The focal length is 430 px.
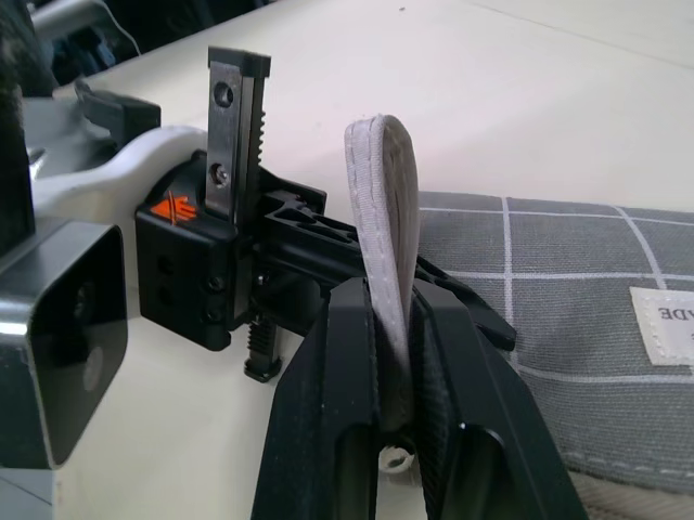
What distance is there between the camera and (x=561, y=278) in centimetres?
13.2

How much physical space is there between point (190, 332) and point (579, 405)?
0.106m

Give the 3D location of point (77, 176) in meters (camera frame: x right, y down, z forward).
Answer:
(-0.064, -0.020, 0.103)

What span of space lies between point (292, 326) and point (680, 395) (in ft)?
0.340

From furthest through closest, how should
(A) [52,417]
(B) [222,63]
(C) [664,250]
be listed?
1. (C) [664,250]
2. (B) [222,63]
3. (A) [52,417]

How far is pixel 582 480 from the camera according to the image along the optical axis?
0.326 feet

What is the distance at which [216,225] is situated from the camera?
111mm

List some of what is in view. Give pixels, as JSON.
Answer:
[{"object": "pull cord", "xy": [382, 271]}]

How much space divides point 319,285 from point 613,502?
0.287 feet

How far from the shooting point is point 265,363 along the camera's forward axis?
15.9 cm

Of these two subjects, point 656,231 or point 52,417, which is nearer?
point 52,417

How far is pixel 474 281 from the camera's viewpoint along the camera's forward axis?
0.139 m

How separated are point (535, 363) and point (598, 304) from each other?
0.089ft

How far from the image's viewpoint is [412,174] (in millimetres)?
100

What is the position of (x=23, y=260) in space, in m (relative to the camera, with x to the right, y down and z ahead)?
(-0.054, 0.000, 0.071)

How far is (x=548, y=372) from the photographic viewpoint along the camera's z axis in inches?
4.51

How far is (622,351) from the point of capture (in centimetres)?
11.4

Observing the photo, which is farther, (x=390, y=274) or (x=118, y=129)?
(x=118, y=129)
